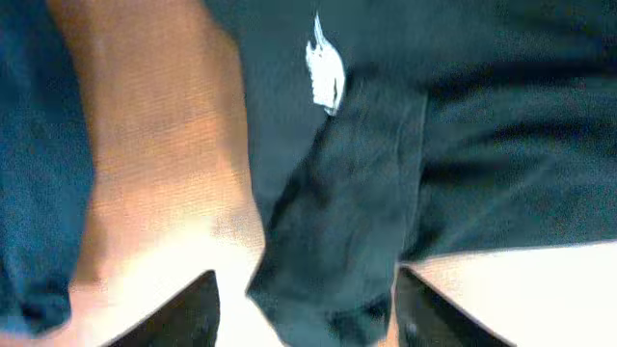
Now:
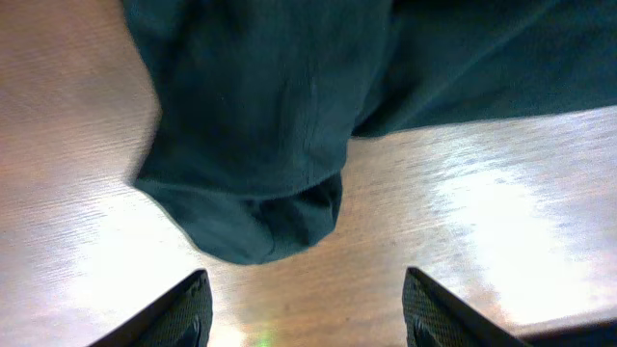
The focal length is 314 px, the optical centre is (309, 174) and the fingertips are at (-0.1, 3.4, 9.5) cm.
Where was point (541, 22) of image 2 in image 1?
[536, 184]
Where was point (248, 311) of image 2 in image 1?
out of view
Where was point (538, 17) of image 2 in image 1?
[533, 181]
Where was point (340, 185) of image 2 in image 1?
[390, 299]
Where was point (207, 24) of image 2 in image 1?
[304, 198]
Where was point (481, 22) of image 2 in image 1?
[488, 187]
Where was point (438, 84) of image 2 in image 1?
[460, 226]
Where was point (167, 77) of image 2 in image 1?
[274, 225]
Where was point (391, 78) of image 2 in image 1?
[424, 225]
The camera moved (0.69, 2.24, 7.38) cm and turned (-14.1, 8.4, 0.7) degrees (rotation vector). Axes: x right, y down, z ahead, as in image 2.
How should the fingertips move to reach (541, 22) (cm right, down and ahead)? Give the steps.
In image 1: (536, 184)
Lens distortion: small
With the camera's turn undone = (536, 184) rotated by (14.1, -8.4, -0.7) degrees = (476, 106)
Disparity in y = 106 − 22 = 84 px
Pixels from centre = 106 − 174 = -68 px
Depth = (focal length × move down − pixels from centre × move ahead) ÷ disparity = (314 × 2.24 − (-68) × 7.38) ÷ 84 = (703.36 − (-501.84)) ÷ 84 = 1205.2 ÷ 84 = 14.3 cm
Right of the camera ≈ 10.7 cm
Down from the camera ≈ -7.0 cm
From the fingertips = (right, down, depth) − fingertips = (10.7, -7.0, 14.3) − (-0.1, 3.4, 9.5) = (10.8, -10.4, 4.8) cm
Is that point where the fingertips would close? no
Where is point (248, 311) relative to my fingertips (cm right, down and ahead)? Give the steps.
In image 1: out of view, so can't triangulate
Depth by eye ≈ 23.5 cm
Right of the camera ≈ -4.6 cm
Down from the camera ≈ 10.4 cm
From the fingertips = (right, down, depth) − fingertips = (-4.6, 10.4, 23.5) − (-0.1, 3.4, 9.5) = (-4.5, 7.0, 14.0) cm
Is that point where the fingertips would close? no
